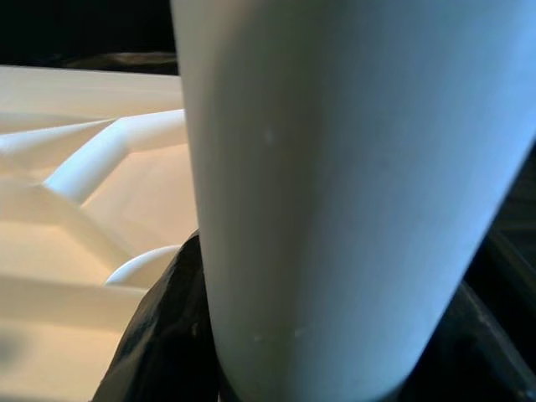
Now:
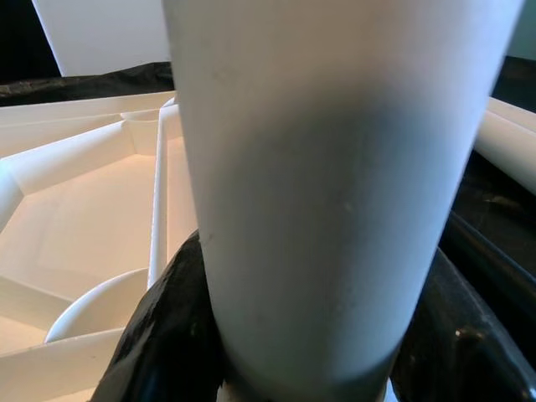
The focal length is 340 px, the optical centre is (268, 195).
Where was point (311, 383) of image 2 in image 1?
out of view
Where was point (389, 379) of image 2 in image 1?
out of view
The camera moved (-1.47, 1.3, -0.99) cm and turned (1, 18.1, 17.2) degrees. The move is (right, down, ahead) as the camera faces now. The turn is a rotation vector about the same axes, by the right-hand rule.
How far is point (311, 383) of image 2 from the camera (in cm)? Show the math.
Same point in image 1: out of view, so can't triangulate
Depth ≈ 5.8 cm
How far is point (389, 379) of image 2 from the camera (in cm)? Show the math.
Same point in image 1: out of view, so can't triangulate
Depth ≈ 6.8 cm
